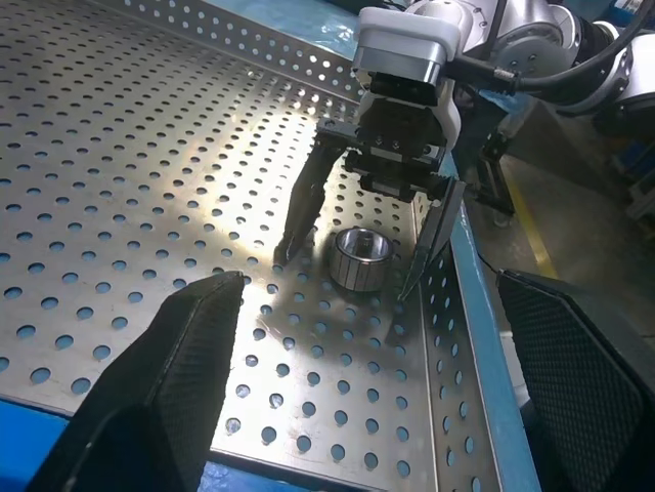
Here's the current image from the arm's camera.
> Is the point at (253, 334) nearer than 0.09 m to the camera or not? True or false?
false
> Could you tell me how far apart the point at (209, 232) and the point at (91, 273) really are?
0.068 m
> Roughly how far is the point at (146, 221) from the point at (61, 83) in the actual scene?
0.161 m
